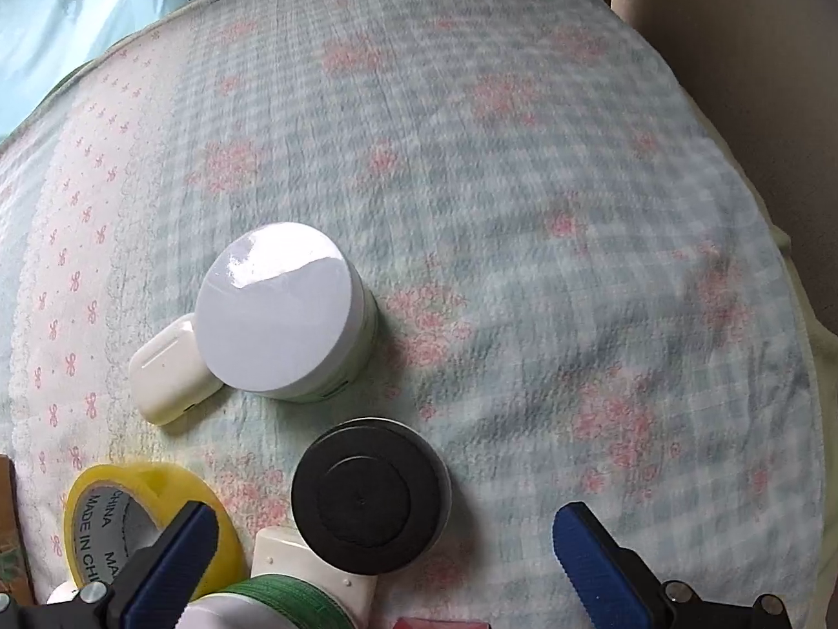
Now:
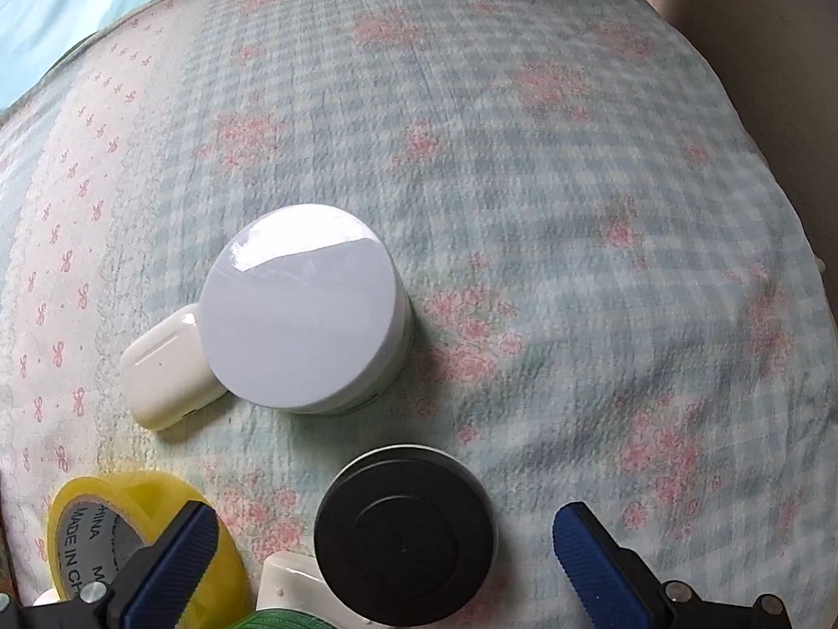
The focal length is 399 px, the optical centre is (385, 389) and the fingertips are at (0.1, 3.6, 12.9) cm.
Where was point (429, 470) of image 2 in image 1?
[385, 436]
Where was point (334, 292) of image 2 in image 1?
[304, 295]
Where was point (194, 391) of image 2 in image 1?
[193, 387]
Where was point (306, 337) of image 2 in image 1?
[282, 334]
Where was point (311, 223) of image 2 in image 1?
[285, 240]
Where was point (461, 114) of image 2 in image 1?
[417, 131]
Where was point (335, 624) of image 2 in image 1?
[319, 587]
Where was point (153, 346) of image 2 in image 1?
[156, 351]
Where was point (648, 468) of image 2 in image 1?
[601, 436]
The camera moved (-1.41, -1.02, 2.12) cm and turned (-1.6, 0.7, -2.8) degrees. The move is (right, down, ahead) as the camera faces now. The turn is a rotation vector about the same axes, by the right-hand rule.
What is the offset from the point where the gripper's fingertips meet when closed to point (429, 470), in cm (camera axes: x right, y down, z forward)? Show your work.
Match in image 1: (385, 436)
Lens distortion: small
Corrected for the turn = (385, 436) rotated by (1.6, -0.7, 2.8) degrees = (378, 425)
Parallax in x = 378 - 429 = -51 px
Pixels from centre = 378 - 385 = -7 px
Depth = (focal length * move right - pixels from centre * move ahead) / parallax = (399 * (-1.41) - (-7) * 2.12) / (-51) = (-562.59 - (-14.84)) / (-51) = -547.75 / (-51) = 10.7 cm
Right of the camera = (x - centre x) * depth / focal length = (429 - 385) * 10.7 / 399 = 1.2 cm
Down from the camera = (y - centre y) * depth / focal length = (470 - 389) * 10.7 / 399 = 2.2 cm
From the fingertips = (right, down, depth) - fingertips = (1.2, 2.2, 10.7) - (0.1, 3.6, 12.9) = (1.1, -1.4, -2.2) cm
Is that point where the fingertips would close? no
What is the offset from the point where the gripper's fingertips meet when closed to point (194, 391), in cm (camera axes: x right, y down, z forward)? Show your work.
Match in image 1: (193, 387)
Lens distortion: small
Corrected for the turn = (193, 387) rotated by (1.6, -0.7, 2.8) degrees = (187, 366)
Parallax in y = 366 - 391 = -25 px
Pixels from centre = 366 - 389 = -23 px
Depth = (focal length * move down - pixels from centre * move ahead) / parallax = (399 * (-1.02) - (-23) * 2.12) / (-25) = (-406.98 - (-48.76)) / (-25) = -358.22 / (-25) = 14.3 cm
Right of the camera: about -7.5 cm
Down from the camera: about 0.1 cm
From the fingertips = (right, down, depth) - fingertips = (-7.5, 0.1, 14.3) - (0.1, 3.6, 12.9) = (-7.6, -3.5, 1.4) cm
Is that point where the fingertips would close? no
